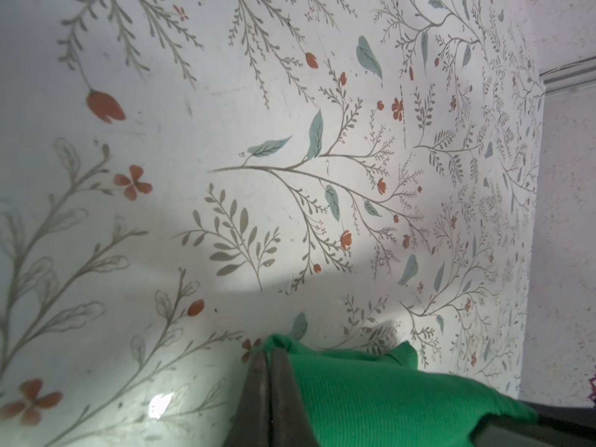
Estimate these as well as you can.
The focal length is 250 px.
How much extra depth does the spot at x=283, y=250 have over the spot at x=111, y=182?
5.2 cm
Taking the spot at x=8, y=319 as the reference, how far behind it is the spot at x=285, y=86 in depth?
6.5 cm
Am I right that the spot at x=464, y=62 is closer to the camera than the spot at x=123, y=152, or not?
no
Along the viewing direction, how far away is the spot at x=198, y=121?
10.5 cm
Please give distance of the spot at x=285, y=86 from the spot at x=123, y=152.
8.7 cm
